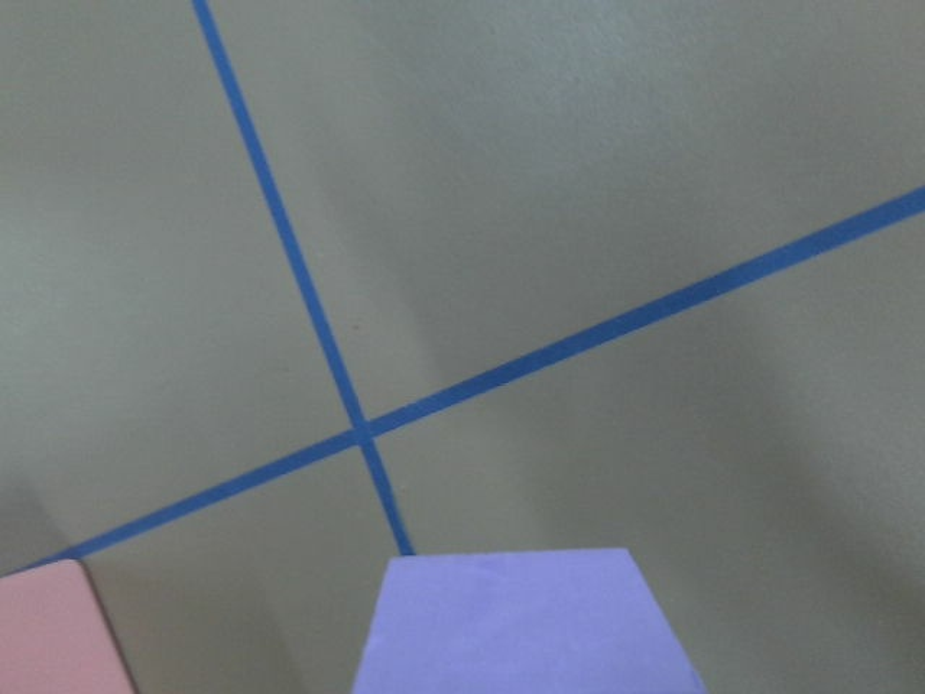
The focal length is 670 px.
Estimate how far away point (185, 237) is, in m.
0.419
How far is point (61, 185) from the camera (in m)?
0.451
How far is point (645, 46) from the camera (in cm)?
32.3
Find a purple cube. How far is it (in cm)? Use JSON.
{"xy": [522, 622], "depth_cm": 11.5}
